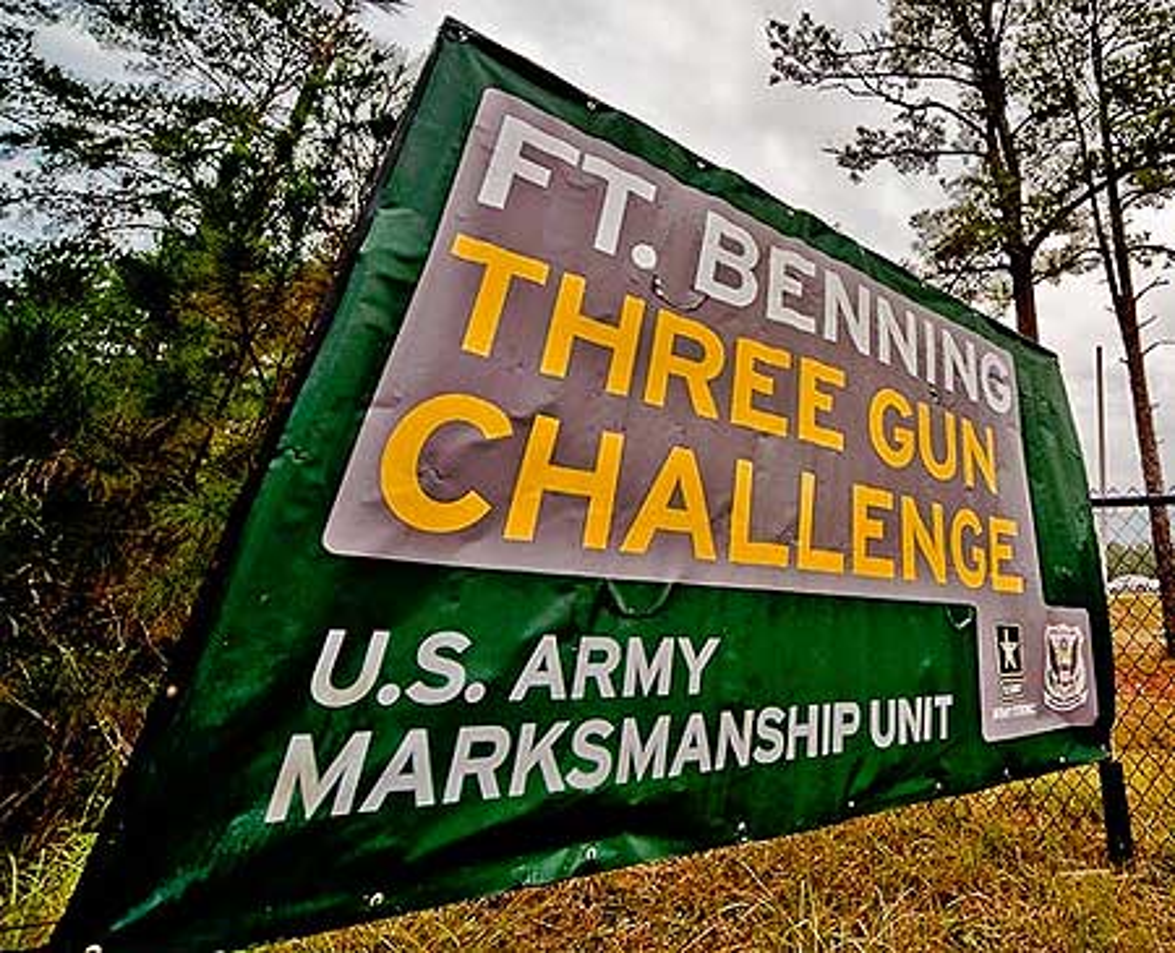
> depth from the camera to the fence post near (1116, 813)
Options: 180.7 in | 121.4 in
180.7 in
